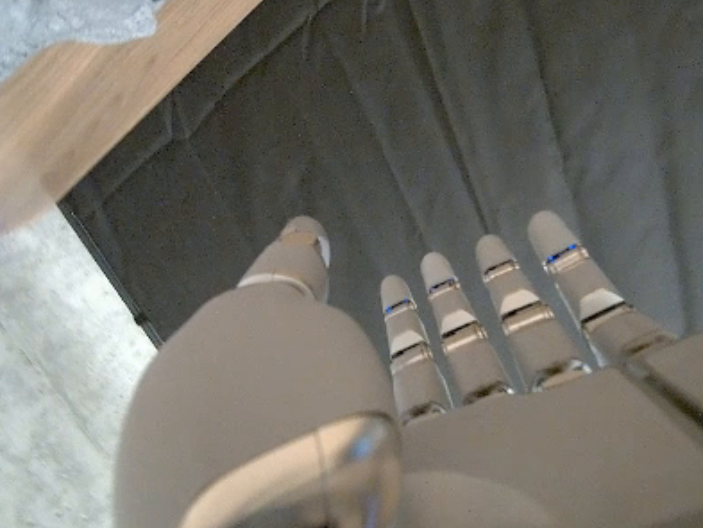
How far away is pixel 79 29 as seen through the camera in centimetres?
37.0

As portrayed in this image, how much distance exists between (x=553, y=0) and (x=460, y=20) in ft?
0.303

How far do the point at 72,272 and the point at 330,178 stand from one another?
0.781 m

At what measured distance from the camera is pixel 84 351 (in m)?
0.966

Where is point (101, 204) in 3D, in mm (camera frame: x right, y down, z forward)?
(-504, -105, 854)

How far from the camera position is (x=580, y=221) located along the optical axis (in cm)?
45.2

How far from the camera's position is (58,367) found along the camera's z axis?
3.000 feet

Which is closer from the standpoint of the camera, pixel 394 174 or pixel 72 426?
pixel 394 174

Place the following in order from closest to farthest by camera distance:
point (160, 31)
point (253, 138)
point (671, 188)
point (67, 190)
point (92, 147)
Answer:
point (671, 188) < point (160, 31) < point (253, 138) < point (92, 147) < point (67, 190)

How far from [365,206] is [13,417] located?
827mm

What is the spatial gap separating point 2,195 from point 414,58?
710 mm

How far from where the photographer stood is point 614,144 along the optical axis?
416 millimetres

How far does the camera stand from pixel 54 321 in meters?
0.944

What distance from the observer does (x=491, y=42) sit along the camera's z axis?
0.440m

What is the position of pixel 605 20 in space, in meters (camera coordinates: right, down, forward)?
(0.249, -0.216, 0.392)

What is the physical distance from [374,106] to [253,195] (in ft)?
0.832

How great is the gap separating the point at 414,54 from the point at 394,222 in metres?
0.189

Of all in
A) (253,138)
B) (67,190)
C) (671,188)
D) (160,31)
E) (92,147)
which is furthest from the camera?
(67,190)

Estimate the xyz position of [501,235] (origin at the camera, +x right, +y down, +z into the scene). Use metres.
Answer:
(0.192, -0.032, 0.497)

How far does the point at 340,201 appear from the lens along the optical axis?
594 millimetres

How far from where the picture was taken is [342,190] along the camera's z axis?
586 millimetres

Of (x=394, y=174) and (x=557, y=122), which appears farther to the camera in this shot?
(x=394, y=174)

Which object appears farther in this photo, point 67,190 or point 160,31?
point 67,190
